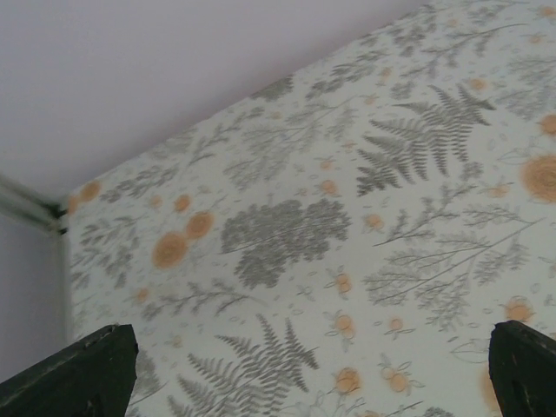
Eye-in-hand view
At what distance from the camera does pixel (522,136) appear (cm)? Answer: 32.3 cm
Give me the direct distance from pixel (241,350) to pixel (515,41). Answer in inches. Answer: 16.0 in
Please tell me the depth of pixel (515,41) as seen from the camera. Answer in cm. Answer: 36.9 cm
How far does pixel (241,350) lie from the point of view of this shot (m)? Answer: 0.327 m
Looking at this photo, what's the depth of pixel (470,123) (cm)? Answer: 34.7 cm
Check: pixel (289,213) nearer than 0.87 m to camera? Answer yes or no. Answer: yes
